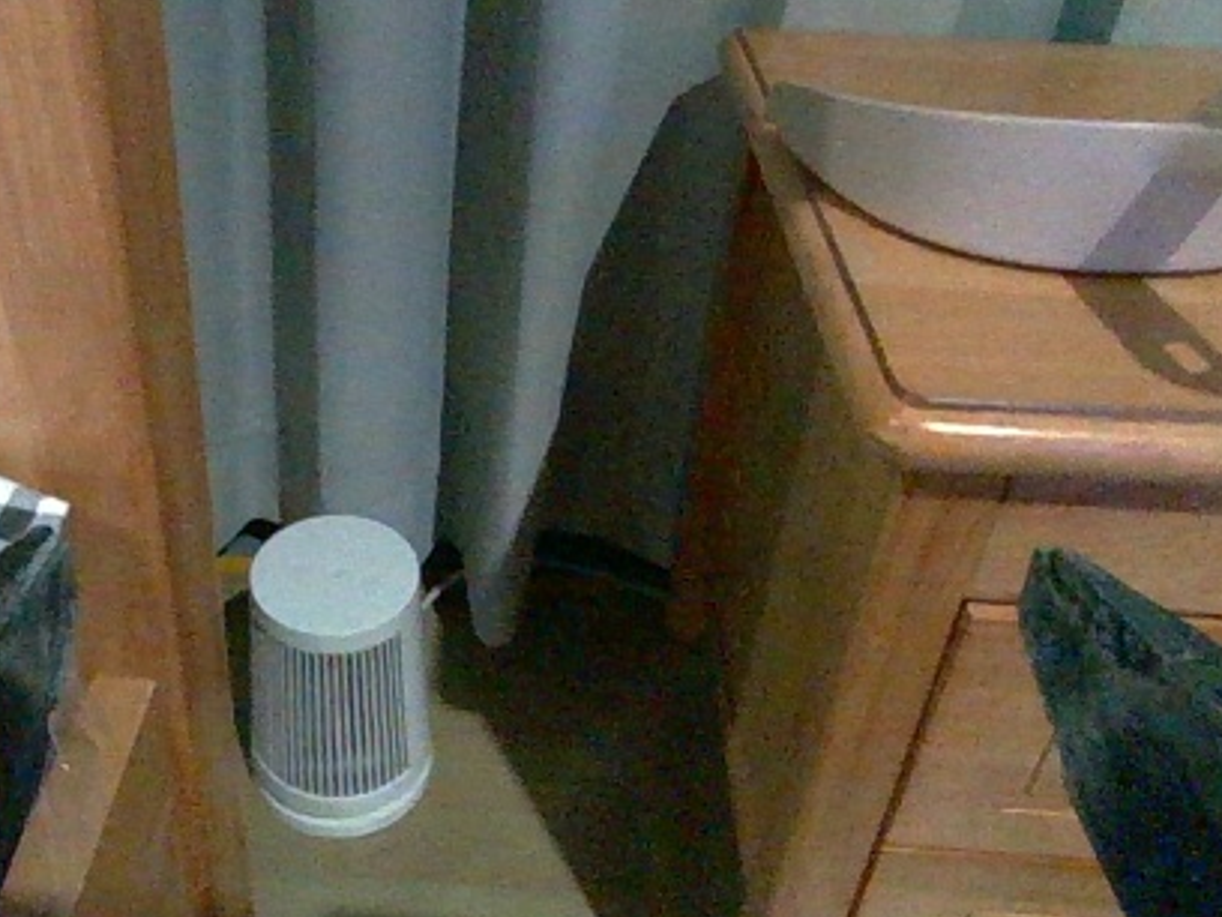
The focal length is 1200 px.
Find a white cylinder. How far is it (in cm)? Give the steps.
Pixel: (342, 675)
Endpoints: (334, 516), (344, 834)
Apparent size = √((344 - 334)² + (834 - 516)²) = 318 px
True size ≈ 22.1 cm
Depth = focal length × true size / apparent size = 1200 × 22.1 / 318 = 83.4 cm
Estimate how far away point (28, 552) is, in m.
0.10
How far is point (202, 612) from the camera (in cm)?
44.7
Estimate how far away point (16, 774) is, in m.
0.09
